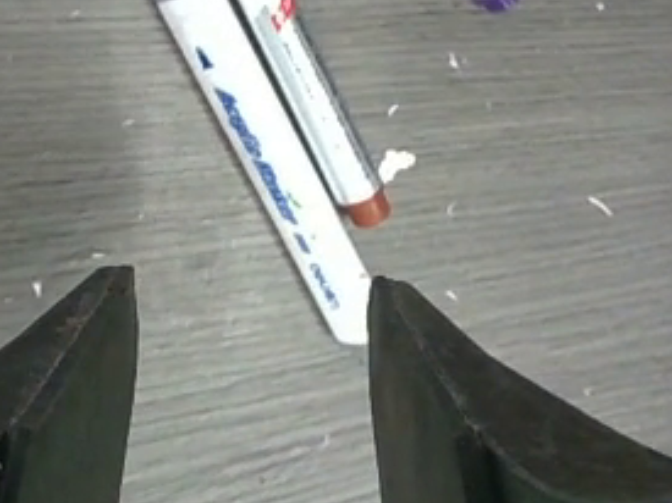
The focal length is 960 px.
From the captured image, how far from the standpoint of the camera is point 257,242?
0.206 meters

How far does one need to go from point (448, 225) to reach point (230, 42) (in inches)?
2.97

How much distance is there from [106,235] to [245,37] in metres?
0.048

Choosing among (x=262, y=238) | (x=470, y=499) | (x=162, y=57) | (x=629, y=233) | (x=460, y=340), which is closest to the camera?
(x=470, y=499)

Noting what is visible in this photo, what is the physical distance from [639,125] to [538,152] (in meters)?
0.033

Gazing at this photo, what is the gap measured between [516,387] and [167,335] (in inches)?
4.49

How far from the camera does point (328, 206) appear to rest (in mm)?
202

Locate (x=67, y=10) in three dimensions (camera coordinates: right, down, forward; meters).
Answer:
(-0.050, -0.045, 0.174)

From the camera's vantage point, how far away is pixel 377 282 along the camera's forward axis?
0.482 ft

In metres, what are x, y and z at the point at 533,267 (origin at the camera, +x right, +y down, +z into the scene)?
(0.049, 0.004, 0.246)

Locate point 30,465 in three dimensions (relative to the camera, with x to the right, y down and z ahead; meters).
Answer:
(-0.026, 0.018, 0.079)

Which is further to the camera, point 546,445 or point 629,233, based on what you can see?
point 629,233

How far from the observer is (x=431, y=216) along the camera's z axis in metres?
0.227

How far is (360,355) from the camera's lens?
0.227 m

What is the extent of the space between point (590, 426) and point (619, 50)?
17.1 cm

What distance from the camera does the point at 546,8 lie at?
0.748ft

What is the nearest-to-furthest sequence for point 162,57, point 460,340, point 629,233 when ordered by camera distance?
point 460,340, point 162,57, point 629,233

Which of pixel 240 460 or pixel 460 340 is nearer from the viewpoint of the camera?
pixel 460 340

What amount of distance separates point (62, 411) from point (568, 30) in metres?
0.177

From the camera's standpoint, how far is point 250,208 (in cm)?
20.3

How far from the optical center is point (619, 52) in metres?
0.242

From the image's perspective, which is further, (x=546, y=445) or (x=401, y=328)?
(x=401, y=328)

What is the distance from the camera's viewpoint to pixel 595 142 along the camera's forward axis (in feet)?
0.807
